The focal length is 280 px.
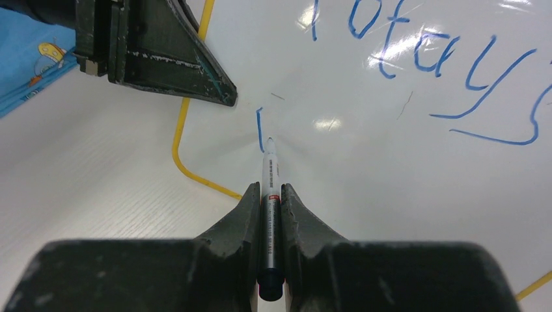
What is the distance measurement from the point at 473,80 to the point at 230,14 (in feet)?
0.547

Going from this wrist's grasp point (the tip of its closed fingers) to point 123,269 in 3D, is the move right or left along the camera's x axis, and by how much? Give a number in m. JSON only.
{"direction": "left", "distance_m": 0.016}

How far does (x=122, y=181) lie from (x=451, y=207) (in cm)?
29.6

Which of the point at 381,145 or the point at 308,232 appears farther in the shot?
the point at 381,145

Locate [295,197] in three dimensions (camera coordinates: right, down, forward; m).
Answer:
(0.009, 0.017, 0.119)

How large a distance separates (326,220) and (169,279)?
239 mm

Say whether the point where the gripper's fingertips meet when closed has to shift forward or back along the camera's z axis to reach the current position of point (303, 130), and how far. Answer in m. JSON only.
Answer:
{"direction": "forward", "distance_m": 0.074}

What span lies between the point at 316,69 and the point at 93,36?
0.470ft

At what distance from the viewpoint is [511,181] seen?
8.02 inches

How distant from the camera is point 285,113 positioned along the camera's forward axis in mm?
220

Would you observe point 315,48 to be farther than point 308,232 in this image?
Yes

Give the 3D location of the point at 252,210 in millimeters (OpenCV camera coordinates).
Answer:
(-8, 19, 103)

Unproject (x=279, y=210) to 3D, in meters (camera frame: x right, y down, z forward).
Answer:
(0.002, 0.024, 0.126)

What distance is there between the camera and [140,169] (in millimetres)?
283

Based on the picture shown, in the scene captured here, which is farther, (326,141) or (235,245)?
(326,141)

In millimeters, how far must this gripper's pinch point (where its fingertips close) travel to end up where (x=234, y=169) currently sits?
114

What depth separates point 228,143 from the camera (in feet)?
0.805

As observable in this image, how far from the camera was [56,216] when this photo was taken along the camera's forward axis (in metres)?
0.252

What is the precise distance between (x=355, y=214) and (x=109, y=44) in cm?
22.8

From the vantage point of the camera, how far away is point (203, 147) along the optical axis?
0.253 metres

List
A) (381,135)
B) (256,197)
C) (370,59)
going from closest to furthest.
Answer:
1. (256,197)
2. (370,59)
3. (381,135)

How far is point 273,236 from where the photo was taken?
0.106 metres

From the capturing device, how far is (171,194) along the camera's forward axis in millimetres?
280

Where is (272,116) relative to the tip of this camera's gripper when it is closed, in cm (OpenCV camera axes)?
(0.0, -4.9, 7.4)

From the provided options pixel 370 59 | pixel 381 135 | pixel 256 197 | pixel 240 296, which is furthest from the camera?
pixel 381 135

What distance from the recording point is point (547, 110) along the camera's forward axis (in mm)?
178
